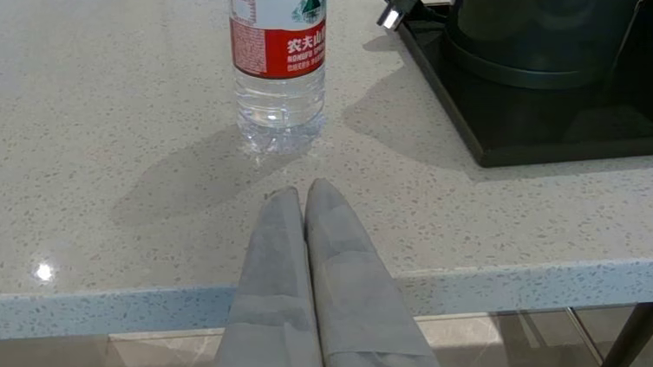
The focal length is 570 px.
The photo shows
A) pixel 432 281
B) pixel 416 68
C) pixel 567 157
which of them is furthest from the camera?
pixel 416 68

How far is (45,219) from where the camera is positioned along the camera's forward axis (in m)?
0.349

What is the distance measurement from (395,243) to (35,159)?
0.266 metres

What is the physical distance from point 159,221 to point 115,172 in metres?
0.064

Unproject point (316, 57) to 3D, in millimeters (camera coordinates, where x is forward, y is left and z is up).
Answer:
(380, 8, 81)

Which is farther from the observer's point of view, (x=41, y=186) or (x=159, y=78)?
(x=159, y=78)

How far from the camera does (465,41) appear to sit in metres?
0.509

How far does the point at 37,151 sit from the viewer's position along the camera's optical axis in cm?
40.6

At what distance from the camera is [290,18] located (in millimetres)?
352

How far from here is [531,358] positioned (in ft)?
4.435

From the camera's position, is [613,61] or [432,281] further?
[613,61]

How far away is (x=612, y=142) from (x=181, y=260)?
0.979 feet

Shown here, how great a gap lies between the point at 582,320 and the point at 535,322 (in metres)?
0.108

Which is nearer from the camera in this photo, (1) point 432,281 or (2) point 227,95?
(1) point 432,281

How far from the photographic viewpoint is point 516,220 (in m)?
0.370

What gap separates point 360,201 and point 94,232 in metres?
0.172

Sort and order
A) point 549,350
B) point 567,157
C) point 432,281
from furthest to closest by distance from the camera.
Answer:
point 549,350, point 567,157, point 432,281

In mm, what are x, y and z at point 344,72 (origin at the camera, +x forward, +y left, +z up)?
(512, -14, 96)

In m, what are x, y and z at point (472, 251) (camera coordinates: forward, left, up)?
(0.345, -0.085, -0.041)

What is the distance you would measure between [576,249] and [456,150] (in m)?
0.111

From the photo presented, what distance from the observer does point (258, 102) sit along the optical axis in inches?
15.46

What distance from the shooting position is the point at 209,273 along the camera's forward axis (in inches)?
12.59

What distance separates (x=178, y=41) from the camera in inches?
21.80
